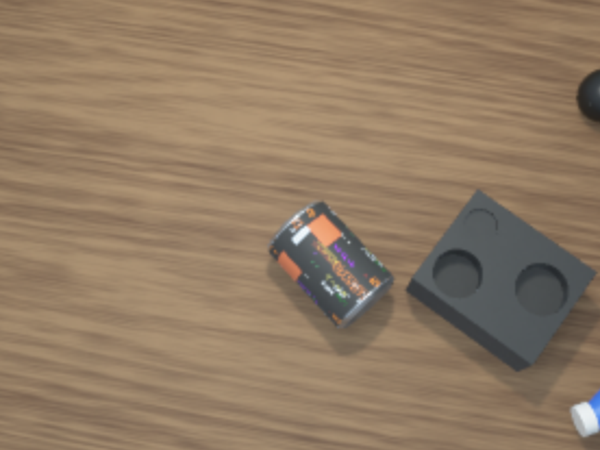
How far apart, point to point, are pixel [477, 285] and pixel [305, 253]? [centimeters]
17.1cm
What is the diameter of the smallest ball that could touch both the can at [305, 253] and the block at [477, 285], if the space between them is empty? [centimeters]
1.4cm
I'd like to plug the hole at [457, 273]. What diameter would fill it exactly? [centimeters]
4.8cm
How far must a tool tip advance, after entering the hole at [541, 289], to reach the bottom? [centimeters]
2.1cm
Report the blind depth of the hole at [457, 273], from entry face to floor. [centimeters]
2.5cm
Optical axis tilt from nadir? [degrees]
15 deg
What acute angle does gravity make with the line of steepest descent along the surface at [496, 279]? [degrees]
90 deg
